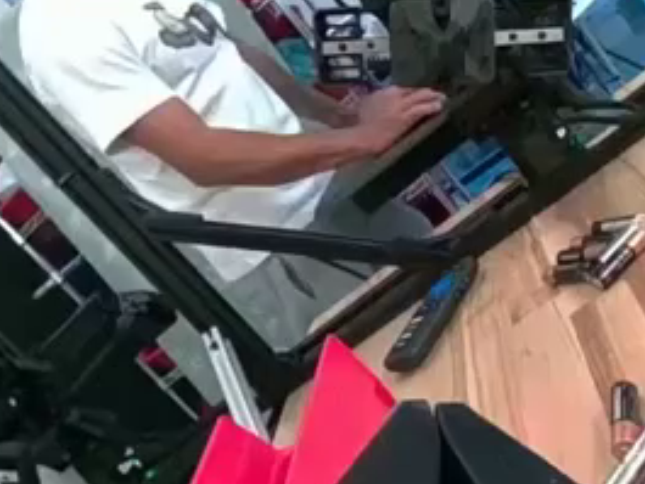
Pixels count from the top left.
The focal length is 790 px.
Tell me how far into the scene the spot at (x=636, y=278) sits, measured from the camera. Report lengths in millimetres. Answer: Maybe 505 mm.
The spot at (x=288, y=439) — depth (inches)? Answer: 29.1 in from the camera.
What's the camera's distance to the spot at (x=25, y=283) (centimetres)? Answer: I'd say 204.0 cm.
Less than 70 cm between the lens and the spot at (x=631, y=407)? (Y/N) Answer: Y
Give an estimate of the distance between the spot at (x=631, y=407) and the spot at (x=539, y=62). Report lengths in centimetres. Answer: Close to 27.9 cm.
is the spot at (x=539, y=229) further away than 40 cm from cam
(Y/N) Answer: Y
